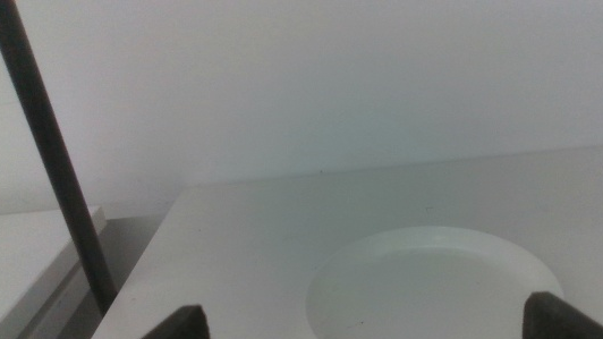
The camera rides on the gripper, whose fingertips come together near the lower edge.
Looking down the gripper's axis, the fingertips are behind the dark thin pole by 27.7 cm.
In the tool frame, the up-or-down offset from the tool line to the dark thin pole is 5.3 cm up.
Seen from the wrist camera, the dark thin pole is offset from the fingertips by 24.1 cm to the left.
